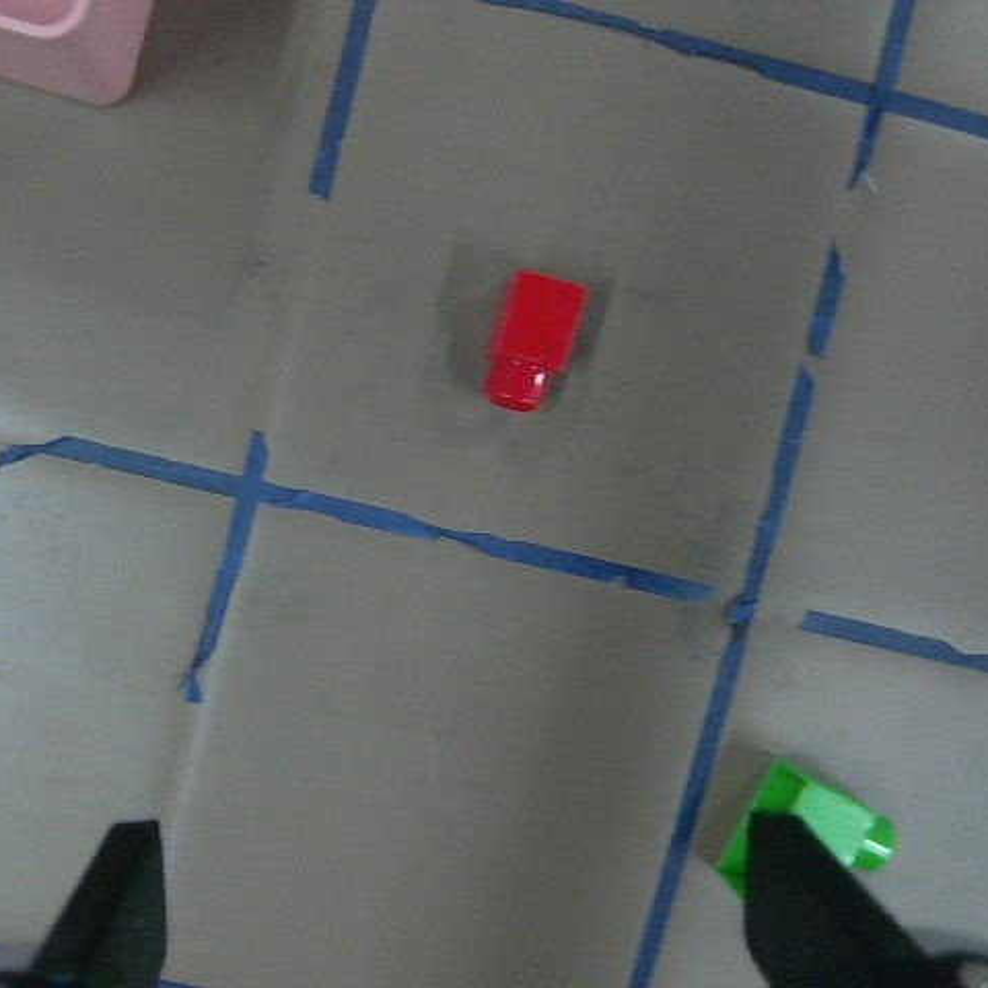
gripper tip distance to the red block at x=546, y=307:
11.2 inches
